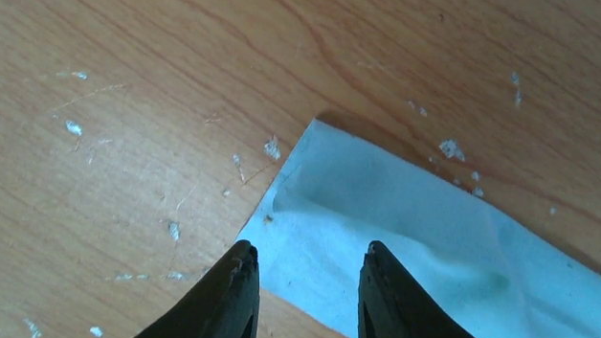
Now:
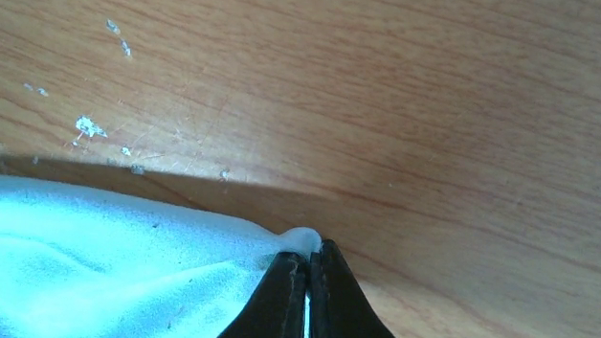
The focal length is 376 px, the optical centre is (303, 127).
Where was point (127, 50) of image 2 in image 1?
[518, 99]
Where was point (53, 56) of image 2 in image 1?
[448, 86]
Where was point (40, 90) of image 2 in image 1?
[421, 110]
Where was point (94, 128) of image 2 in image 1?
[455, 151]
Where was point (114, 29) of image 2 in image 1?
[515, 80]
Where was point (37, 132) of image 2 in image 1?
[399, 142]
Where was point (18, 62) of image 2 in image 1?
[412, 83]
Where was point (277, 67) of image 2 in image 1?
out of view
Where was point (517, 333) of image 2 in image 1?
out of view
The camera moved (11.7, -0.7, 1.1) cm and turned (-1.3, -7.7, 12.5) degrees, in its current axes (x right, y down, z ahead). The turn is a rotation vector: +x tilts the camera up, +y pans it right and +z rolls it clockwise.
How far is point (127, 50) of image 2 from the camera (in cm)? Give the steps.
Same point in image 1: (518, 99)
Lens distortion: small
With the camera's turn undone = (518, 99) rotated by (1.3, 7.7, -12.5) degrees = (578, 31)
Disparity in x = 578 − 127 = 451 px
Pixels from centre = 578 − 303 = 275 px
Depth = (focal length × move right − pixels from centre × move ahead) / disparity = (376 × 11.7 − 275 × 1.1) / 451 = (4399.2 − 302.5) / 451 = 4096.7 / 451 = 9.1 cm
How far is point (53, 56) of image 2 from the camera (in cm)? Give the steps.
Same point in image 1: (448, 86)
Lens distortion: small
With the camera's turn undone = (448, 86) rotated by (1.3, 7.7, -12.5) degrees = (495, 36)
Disparity in x = 495 − 53 = 442 px
Pixels from centre = 495 − 303 = 192 px
Depth = (focal length × move right − pixels from centre × move ahead) / disparity = (376 × 11.7 − 192 × 1.1) / 442 = (4399.2 − 211.2) / 442 = 4188 / 442 = 9.5 cm
